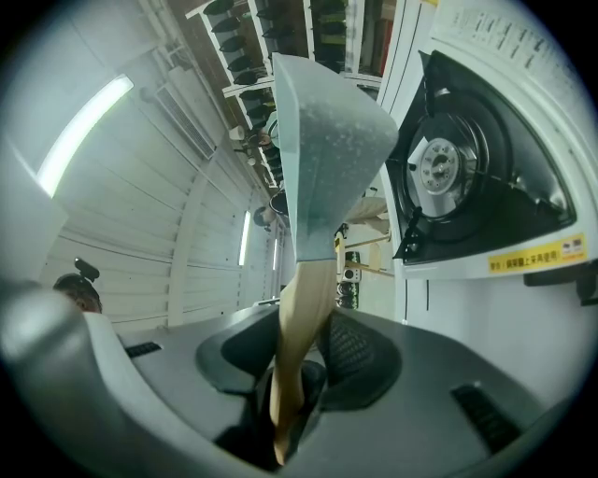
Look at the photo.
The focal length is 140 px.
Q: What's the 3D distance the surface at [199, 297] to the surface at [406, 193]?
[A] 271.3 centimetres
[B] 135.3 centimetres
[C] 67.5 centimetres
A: A
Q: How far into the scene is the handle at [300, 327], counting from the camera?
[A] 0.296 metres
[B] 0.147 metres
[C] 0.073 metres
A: C
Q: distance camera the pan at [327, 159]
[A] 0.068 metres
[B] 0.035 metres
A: A
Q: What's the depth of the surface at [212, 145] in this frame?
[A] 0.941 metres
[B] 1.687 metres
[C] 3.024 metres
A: B
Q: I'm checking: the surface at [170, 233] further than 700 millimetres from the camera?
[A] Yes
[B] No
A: A
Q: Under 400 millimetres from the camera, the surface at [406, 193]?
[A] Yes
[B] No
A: A
